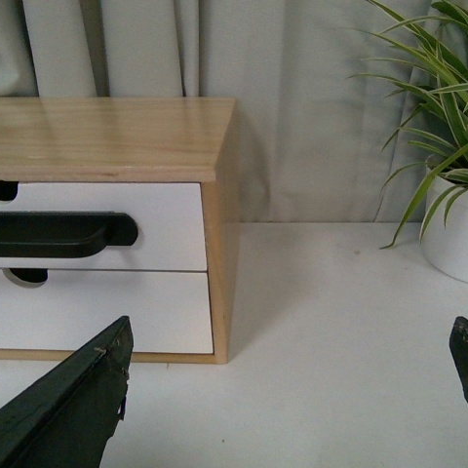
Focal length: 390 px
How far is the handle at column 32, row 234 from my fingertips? About 25.9cm.
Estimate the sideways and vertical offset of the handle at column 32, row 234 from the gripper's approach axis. Left 17.4cm, then down 7.3cm.
